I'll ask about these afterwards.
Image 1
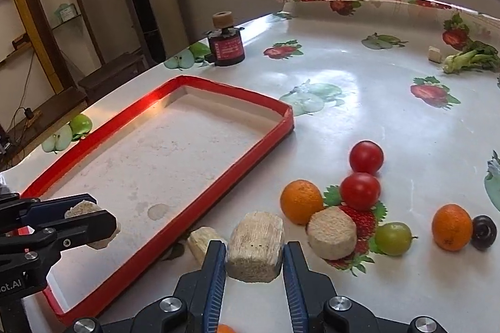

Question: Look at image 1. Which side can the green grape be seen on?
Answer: right

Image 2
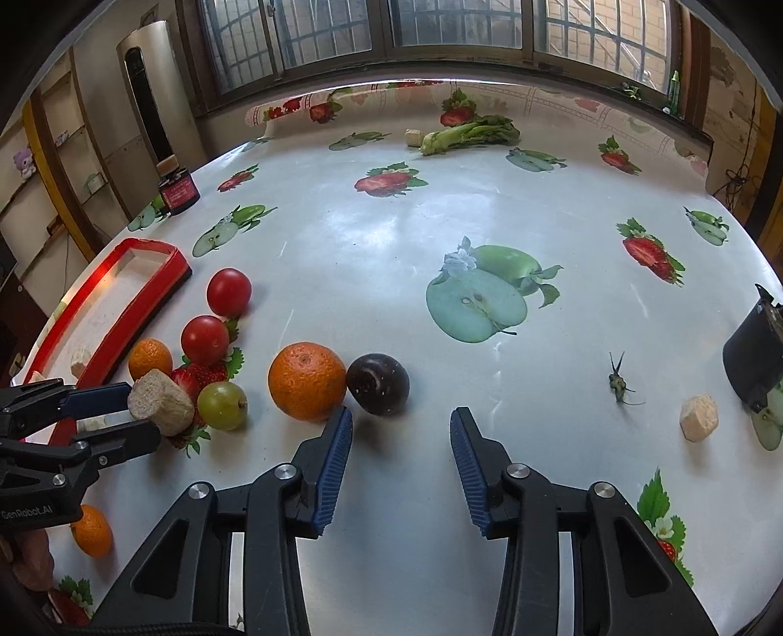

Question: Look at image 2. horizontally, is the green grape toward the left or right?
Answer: left

